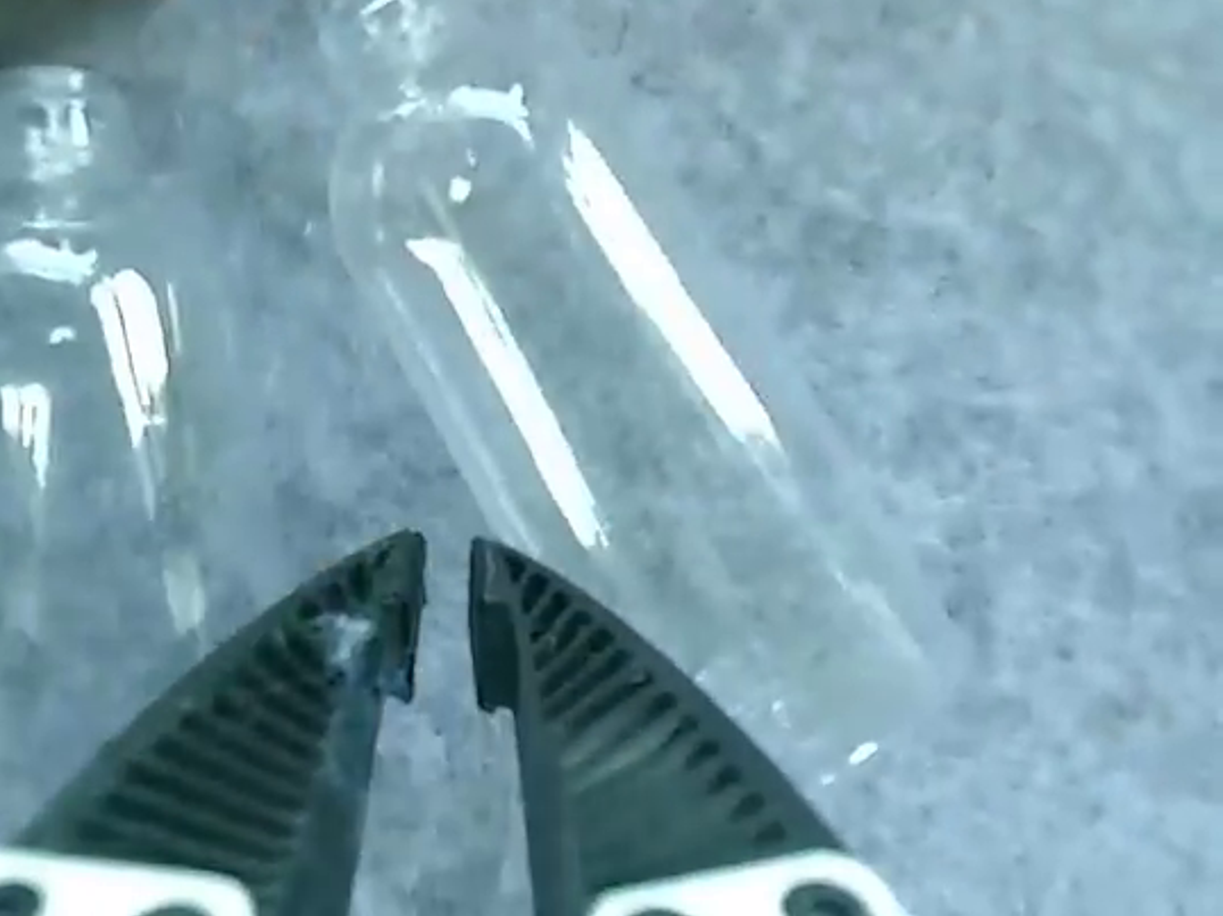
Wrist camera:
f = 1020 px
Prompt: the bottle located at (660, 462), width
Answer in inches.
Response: 1.7 in or so.

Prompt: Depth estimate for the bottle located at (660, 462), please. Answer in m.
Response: Estimated at 0.148 m.

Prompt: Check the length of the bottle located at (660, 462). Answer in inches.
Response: 4.6 in or so.

